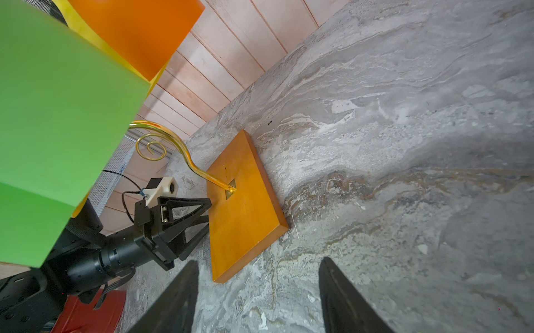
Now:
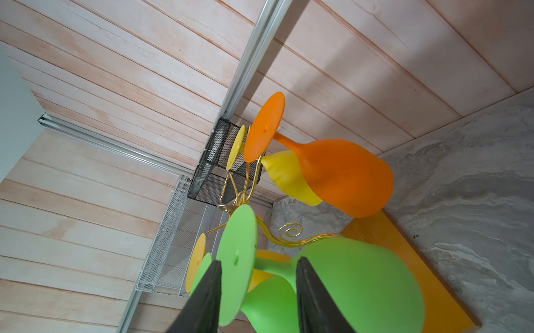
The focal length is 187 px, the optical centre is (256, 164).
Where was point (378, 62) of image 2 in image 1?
out of view
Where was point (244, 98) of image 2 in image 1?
out of view
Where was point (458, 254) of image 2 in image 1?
[293, 121]
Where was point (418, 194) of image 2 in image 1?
[280, 90]
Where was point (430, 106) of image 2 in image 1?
[297, 10]
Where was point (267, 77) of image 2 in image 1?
out of view
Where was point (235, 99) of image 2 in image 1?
out of view
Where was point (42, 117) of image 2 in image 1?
out of view
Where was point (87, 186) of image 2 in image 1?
out of view
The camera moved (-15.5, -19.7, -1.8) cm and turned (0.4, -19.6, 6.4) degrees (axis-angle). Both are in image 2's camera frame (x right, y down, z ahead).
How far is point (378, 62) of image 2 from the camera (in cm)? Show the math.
Same point in image 1: out of view, so can't triangulate
Depth by eye ≈ 31.1 cm
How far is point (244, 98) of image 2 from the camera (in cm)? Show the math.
Same point in image 1: out of view, so can't triangulate
Depth by eye ≈ 43.9 cm
